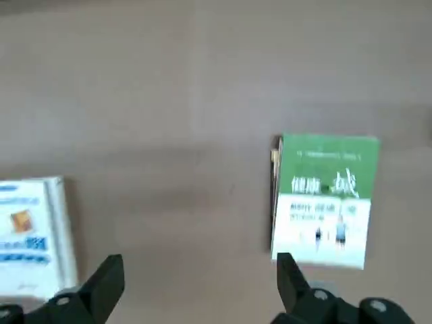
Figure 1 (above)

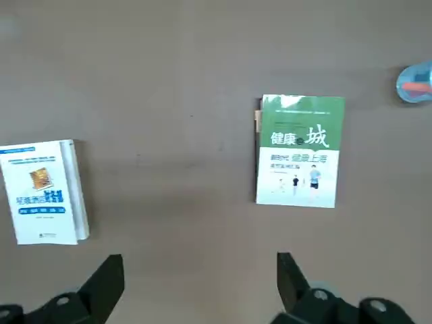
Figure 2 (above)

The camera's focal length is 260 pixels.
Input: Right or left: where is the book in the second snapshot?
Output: right
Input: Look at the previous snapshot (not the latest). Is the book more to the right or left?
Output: right
